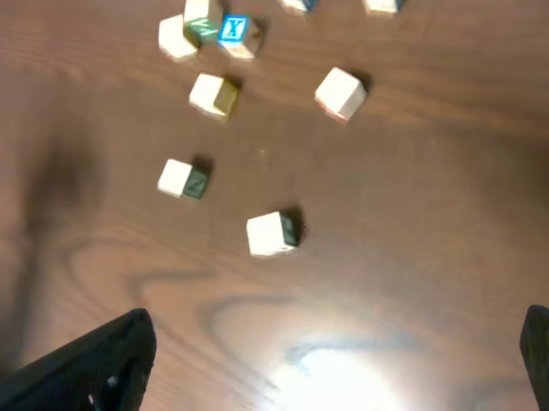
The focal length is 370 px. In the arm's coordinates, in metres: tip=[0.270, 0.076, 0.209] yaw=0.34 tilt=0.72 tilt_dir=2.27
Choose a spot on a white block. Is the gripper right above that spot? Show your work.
White block: pixel (177, 170)
Going straight down, the gripper lands at: (413, 309)
Offset right in the picture ≈ -0.216 m
Offset up in the picture ≈ 0.128 m
Picture right, in the arm's axes = (cos(yaw), sin(yaw)) = (cos(0.34), sin(0.34)) = (0.943, 0.333)
Picture up, in the arm's axes = (-sin(yaw), cos(yaw)) = (-0.333, 0.943)
Move = offset right * picture right + offset up * picture up = -0.216 * (0.943, 0.333) + 0.128 * (-0.333, 0.943) = (-0.246, 0.049) m
Target = tip + move = (0.270, 0.076) + (-0.246, 0.049) = (0.024, 0.125) m
Length of the move = sqrt((-0.246)^2 + 0.049^2) = 0.251 m
Lined up (within 0.02 m)? 0.251 >= 0.02, so no
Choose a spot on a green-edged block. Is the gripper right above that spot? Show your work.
Green-edged block: pixel (198, 180)
Going straight down, the gripper lands at: (413, 309)
Offset right in the picture ≈ -0.204 m
Offset up in the picture ≈ 0.122 m
Picture right, in the arm's axes = (cos(yaw), sin(yaw)) = (cos(0.34), sin(0.34)) = (0.943, 0.333)
Picture up, in the arm's axes = (-sin(yaw), cos(yaw)) = (-0.333, 0.943)
Move = offset right * picture right + offset up * picture up = -0.204 * (0.943, 0.333) + 0.122 * (-0.333, 0.943) = (-0.233, 0.047) m
Target = tip + move = (0.270, 0.076) + (-0.233, 0.047) = (0.037, 0.123) m
Length of the move = sqrt((-0.233)^2 + 0.047^2) = 0.238 m
Lined up (within 0.02 m)? 0.238 >= 0.02, so no
